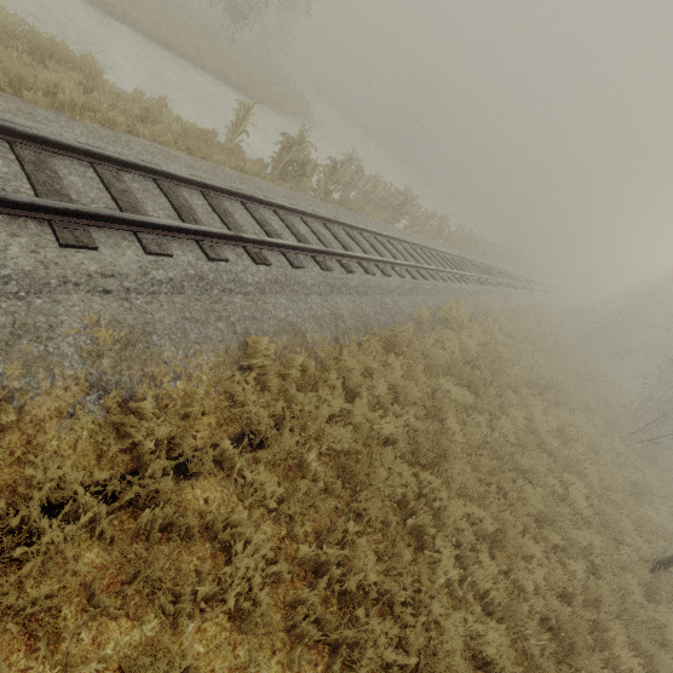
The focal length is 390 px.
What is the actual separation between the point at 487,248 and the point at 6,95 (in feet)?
99.6

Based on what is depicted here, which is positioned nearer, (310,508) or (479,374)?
(310,508)

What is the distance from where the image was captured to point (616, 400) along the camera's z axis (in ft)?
68.8

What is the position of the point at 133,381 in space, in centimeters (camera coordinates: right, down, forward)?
(-210, 46, 391)

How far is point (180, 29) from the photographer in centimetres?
1951

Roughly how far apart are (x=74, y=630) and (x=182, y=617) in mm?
763

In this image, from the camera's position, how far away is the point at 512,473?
25.1 feet

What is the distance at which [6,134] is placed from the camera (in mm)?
4599

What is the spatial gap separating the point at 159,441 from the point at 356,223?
10.2m

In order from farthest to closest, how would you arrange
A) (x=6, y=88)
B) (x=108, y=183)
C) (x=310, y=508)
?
(x=6, y=88), (x=108, y=183), (x=310, y=508)

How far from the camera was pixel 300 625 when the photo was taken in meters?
3.52

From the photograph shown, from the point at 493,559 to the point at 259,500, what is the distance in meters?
4.03

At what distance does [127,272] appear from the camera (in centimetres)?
451

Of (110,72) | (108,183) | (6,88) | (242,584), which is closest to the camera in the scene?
(242,584)

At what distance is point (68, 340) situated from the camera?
355cm

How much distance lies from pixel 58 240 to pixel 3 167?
132cm

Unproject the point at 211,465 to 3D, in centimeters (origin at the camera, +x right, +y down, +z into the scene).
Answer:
(-127, 130, 388)

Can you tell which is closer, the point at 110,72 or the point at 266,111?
the point at 110,72

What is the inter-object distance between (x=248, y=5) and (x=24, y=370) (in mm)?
25561

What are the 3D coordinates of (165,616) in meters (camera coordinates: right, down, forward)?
(-1.38, 2.25, 3.10)

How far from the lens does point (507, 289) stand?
24.5 metres

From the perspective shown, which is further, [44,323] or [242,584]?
[44,323]
